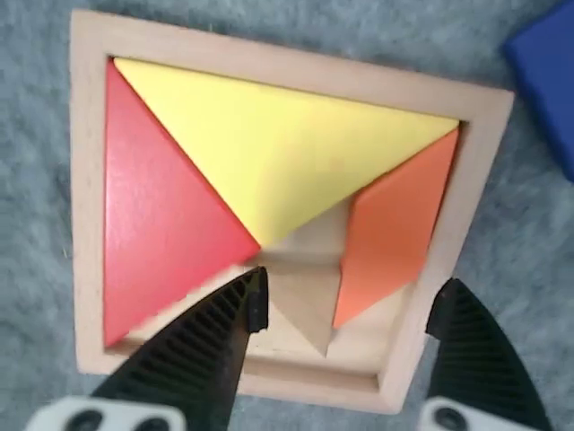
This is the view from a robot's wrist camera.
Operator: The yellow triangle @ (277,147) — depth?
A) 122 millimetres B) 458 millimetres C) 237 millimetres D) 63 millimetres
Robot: A
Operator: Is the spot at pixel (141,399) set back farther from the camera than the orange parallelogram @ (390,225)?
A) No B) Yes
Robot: A
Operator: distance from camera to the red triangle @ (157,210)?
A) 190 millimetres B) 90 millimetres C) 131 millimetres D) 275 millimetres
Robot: C
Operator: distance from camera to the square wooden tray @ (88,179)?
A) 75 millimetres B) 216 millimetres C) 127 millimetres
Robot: C
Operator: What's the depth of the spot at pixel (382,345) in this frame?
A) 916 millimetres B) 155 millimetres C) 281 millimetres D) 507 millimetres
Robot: B
